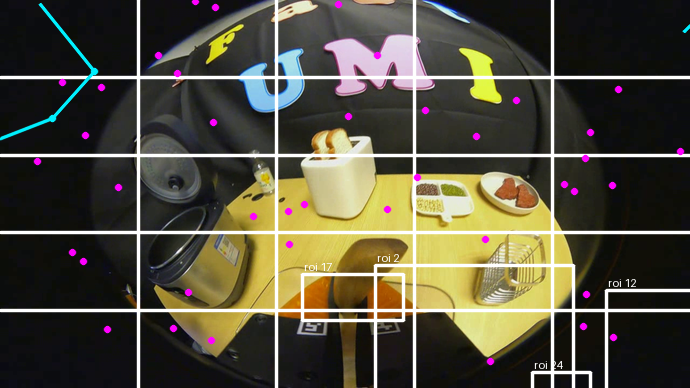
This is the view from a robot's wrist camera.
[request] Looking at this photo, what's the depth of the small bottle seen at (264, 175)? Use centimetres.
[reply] 54.2
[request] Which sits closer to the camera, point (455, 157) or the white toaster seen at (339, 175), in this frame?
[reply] white toaster seen at (339, 175)
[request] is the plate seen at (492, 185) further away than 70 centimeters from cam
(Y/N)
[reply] N
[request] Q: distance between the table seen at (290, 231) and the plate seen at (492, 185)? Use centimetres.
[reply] 58.9
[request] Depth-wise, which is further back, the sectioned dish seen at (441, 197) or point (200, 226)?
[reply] sectioned dish seen at (441, 197)
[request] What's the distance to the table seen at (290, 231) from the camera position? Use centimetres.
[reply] 39.7
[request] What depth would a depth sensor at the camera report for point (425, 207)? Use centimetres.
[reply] 37.4
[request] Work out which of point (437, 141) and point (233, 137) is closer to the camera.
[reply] point (437, 141)
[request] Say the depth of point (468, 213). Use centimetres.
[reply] 31.9
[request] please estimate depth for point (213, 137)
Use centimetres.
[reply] 65.1
